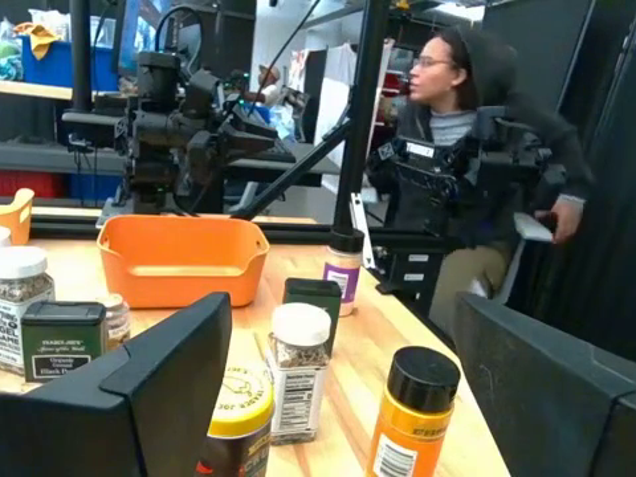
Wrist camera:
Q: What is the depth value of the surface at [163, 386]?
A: Looking through the camera, the surface at [163, 386] is about 6.6 cm away.
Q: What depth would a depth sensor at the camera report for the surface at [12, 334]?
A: The distance from the camera to the surface at [12, 334] comes out to 36.7 cm.
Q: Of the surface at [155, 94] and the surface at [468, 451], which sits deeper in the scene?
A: From the camera's viewpoint, the farther of the surface at [155, 94] and the surface at [468, 451] is the surface at [155, 94].
